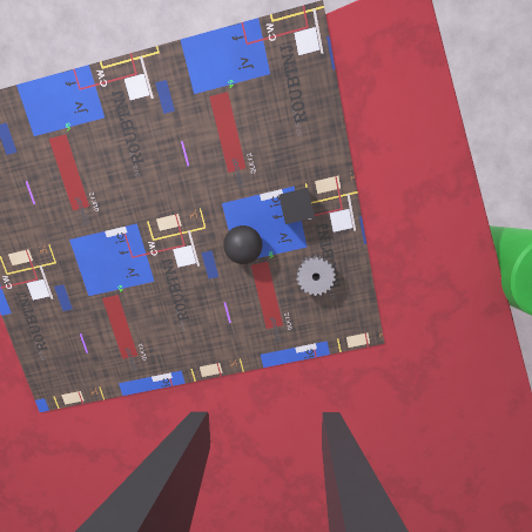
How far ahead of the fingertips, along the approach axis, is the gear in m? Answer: 0.280
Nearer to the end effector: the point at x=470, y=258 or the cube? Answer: cube
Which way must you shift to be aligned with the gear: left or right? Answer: right
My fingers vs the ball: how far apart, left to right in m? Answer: left 0.040
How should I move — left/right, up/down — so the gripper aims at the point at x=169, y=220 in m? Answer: left 0.123 and up 0.053
